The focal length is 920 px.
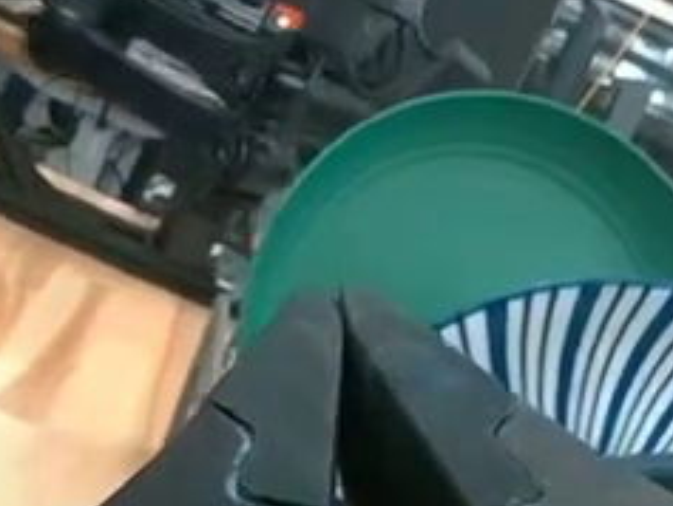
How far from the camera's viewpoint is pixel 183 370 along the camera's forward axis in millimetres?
628

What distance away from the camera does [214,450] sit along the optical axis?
69 millimetres

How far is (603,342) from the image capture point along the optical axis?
10.32 inches

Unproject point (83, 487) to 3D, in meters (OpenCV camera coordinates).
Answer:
(-0.122, 0.112, 0.450)

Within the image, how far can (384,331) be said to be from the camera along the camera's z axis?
0.093 meters

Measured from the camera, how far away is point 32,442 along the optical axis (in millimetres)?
465

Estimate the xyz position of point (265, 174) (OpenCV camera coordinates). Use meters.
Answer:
(-0.058, -0.063, 0.742)

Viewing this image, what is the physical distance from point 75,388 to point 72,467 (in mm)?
83

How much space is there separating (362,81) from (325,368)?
64.9 centimetres

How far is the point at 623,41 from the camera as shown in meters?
4.130

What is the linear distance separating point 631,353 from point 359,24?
0.487 m

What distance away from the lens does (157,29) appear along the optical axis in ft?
2.884

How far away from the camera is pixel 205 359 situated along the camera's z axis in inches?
26.14

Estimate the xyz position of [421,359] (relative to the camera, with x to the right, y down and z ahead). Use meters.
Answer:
(0.008, 0.010, 0.086)

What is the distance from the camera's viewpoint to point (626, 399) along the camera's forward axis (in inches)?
10.46
